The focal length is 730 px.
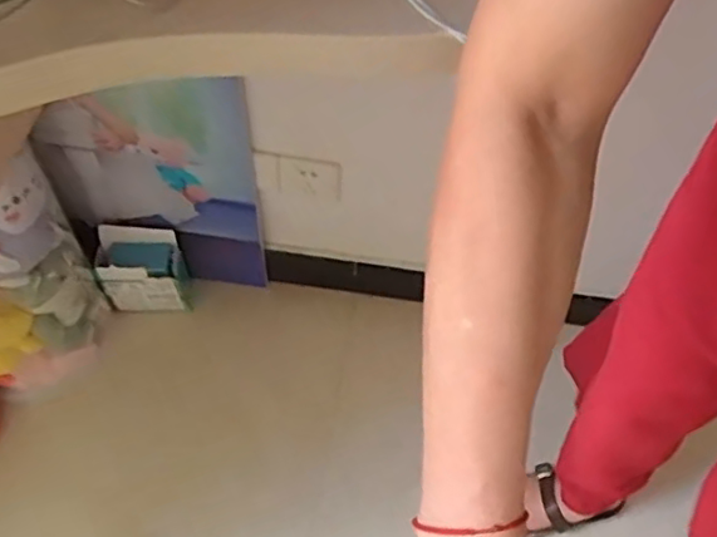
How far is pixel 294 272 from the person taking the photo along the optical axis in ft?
4.047

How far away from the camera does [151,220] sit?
44.72 inches

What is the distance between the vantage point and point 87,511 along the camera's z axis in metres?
1.046

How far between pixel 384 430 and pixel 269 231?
0.353 meters

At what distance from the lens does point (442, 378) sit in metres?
0.333

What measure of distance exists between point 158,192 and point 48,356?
30.3 cm

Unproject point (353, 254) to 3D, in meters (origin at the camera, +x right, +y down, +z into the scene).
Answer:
(-0.008, -0.023, 1.173)

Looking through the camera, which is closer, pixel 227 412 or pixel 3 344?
pixel 3 344

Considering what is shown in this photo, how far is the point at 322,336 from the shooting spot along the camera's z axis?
1.194 meters

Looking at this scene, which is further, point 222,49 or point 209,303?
point 209,303

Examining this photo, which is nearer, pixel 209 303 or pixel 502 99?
pixel 502 99

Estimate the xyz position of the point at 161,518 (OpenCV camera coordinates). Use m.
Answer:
(-0.276, 0.351, 1.037)

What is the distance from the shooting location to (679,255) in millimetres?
555

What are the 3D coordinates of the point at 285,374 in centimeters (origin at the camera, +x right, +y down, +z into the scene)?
(-11.4, 16.6, 115.6)

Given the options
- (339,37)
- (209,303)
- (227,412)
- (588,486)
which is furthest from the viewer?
(209,303)

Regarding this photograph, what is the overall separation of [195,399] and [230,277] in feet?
0.717

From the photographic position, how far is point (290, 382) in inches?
45.27

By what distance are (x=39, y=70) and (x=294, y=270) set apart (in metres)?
0.777

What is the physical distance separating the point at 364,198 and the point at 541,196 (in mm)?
748

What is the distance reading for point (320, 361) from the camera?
116.8 cm

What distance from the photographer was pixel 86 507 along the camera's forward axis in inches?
41.24

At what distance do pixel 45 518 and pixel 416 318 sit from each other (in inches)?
24.34

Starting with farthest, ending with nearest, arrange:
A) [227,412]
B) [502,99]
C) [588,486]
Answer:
[227,412] → [588,486] → [502,99]
